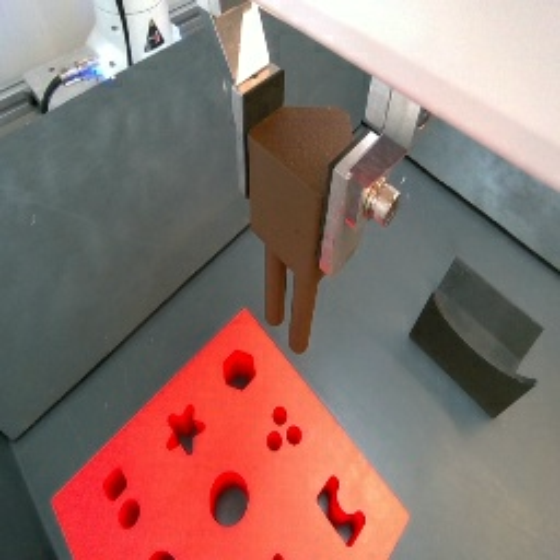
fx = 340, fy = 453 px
Prompt: If I'm looking through this camera, how far away is pixel [285, 484]?
1: 0.113 metres
2: 0.317 metres
3: 0.159 metres
4: 0.224 metres
Response: 2

Prompt: Tell me the distance from the camera to the red foam board at pixel [219, 464].
1: 0.321 metres
2: 0.162 metres
3: 1.267 metres
4: 0.638 metres
Response: 1

Prompt: Let me know the depth of pixel [132, 412].
1: 0.133 metres
2: 0.228 metres
3: 0.666 metres
4: 0.390 metres
Response: 4

Prompt: Guess how far pixel [515, 213] is from the lens.
1: 0.155 metres
2: 0.084 metres
3: 0.523 metres
4: 0.285 metres
Response: 3

Prompt: Pixel [289, 182] vs pixel [182, 44], which is nearer the lens?
1: pixel [289, 182]
2: pixel [182, 44]
Response: 1

Prompt: Check which of pixel [346, 79] and pixel [103, 348] is farther from the camera.
1: pixel [103, 348]
2: pixel [346, 79]
Response: 2

